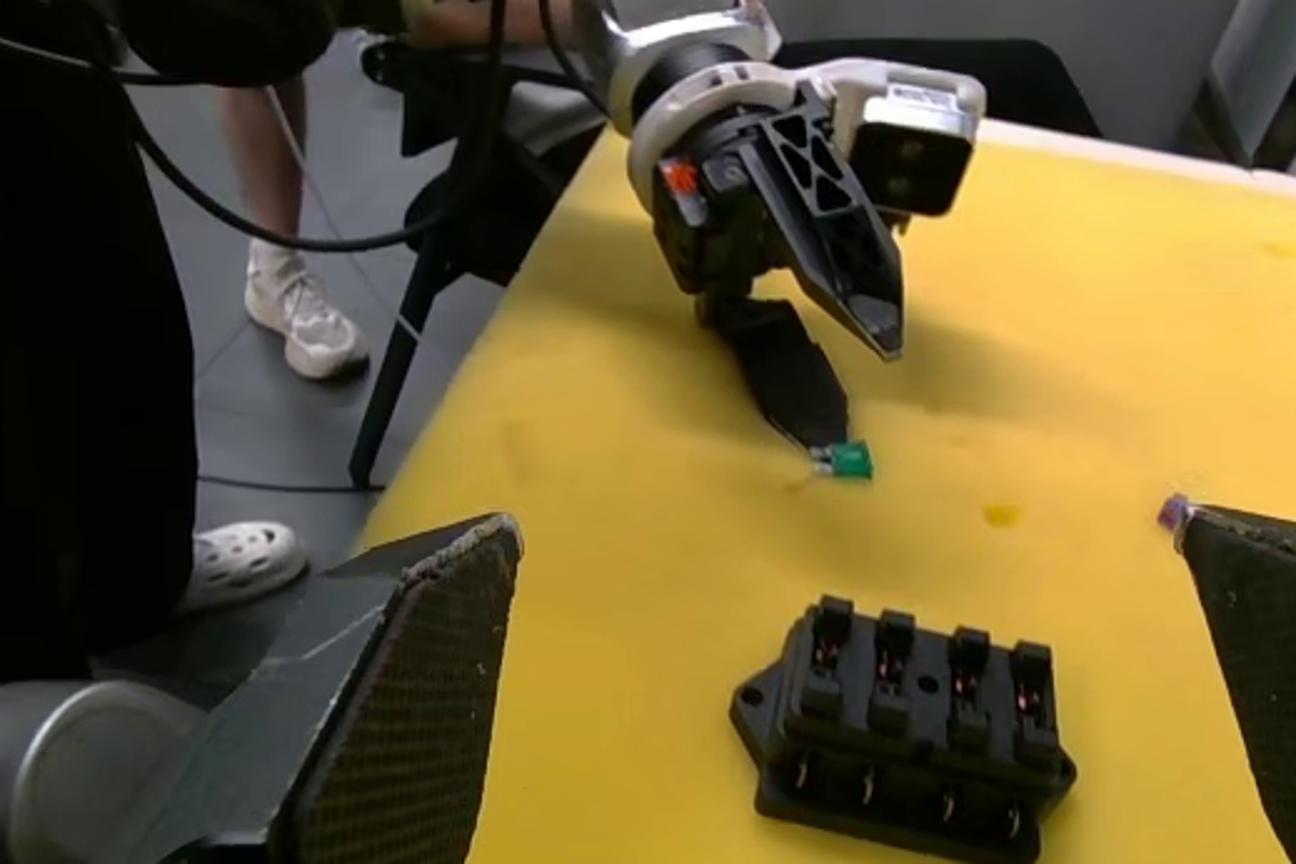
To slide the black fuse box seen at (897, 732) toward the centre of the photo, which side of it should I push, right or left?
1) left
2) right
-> 2
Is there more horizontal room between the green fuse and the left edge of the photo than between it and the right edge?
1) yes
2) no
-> 1
